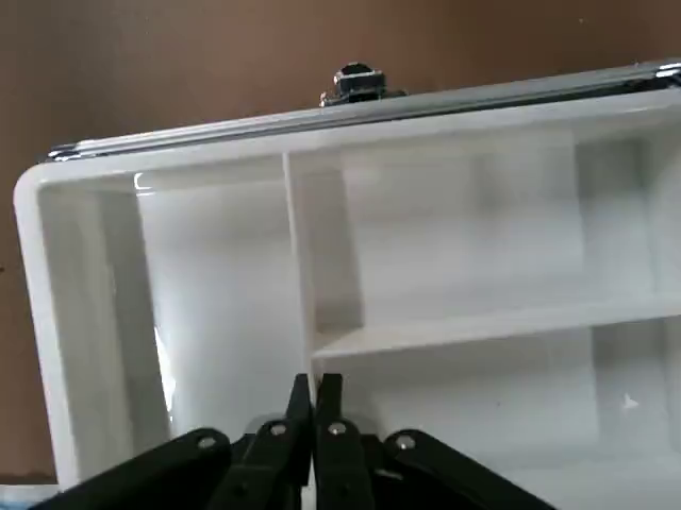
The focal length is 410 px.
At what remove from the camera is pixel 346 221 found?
16.6cm

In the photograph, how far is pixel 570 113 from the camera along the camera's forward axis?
139 mm

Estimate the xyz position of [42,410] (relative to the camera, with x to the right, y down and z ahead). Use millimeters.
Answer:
(-200, 100, 273)

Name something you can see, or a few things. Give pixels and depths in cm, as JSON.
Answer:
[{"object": "white partition", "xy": [447, 276], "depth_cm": 16.6}, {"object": "white case", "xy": [427, 266], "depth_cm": 16.7}]

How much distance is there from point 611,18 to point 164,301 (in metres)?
0.319

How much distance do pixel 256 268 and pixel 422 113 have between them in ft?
0.291

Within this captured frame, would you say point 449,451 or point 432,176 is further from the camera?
point 432,176

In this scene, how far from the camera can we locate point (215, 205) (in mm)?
169

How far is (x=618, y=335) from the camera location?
164 millimetres

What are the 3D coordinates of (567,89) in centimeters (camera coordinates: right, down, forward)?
(8.3, -6.3, 15.0)

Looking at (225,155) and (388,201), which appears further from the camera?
(388,201)

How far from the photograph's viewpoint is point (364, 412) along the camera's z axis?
16.9 centimetres

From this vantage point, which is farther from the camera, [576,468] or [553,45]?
[553,45]

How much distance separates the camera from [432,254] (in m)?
0.167

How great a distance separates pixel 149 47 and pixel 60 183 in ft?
0.576

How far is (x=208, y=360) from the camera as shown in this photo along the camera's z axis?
0.173m

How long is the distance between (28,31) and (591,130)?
33.8cm

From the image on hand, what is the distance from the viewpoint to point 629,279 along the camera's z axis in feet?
0.537
